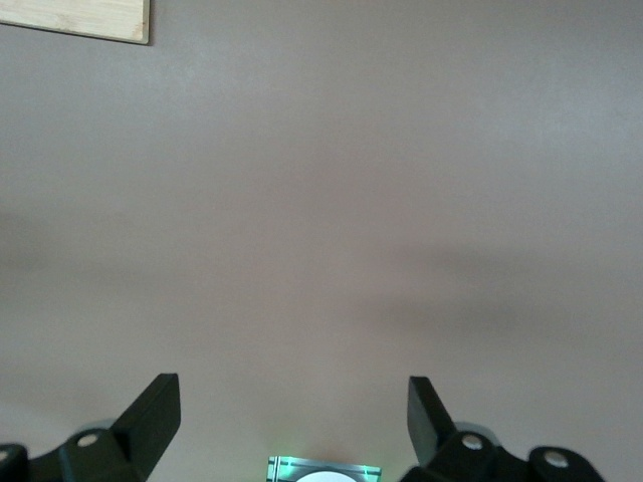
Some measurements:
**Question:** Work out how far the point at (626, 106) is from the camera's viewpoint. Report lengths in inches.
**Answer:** 20.2 in

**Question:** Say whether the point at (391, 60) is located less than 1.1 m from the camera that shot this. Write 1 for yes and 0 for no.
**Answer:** 1

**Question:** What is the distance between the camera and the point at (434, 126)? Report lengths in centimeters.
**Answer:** 52.2 cm

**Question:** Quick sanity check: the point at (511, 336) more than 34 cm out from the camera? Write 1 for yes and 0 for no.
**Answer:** 1

